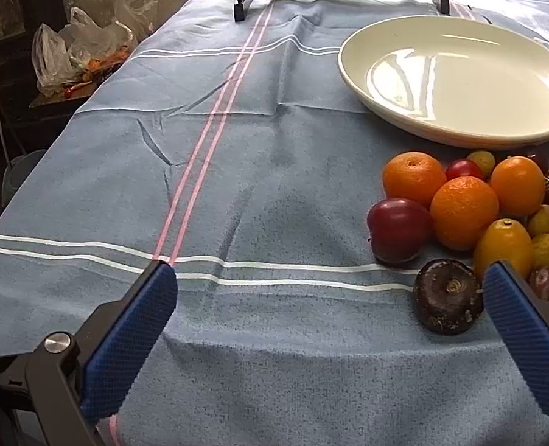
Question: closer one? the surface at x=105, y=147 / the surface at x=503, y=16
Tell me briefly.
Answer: The surface at x=105, y=147.

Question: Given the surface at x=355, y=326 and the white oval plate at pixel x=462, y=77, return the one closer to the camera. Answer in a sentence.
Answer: That's the surface at x=355, y=326.

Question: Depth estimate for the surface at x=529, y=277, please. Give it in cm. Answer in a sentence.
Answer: The surface at x=529, y=277 sits about 17.2 cm away.

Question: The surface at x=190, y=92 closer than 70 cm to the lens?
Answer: Yep.

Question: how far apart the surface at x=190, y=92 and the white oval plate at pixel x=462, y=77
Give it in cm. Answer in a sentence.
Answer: I get 29.5 cm.

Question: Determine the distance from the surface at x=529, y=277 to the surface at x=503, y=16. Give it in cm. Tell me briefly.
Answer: Roughly 52.2 cm in a straight line.

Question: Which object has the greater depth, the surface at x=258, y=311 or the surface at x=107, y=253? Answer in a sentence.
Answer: That's the surface at x=107, y=253.

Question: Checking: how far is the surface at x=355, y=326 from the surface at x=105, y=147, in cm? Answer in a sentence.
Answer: The distance is about 28.1 cm.

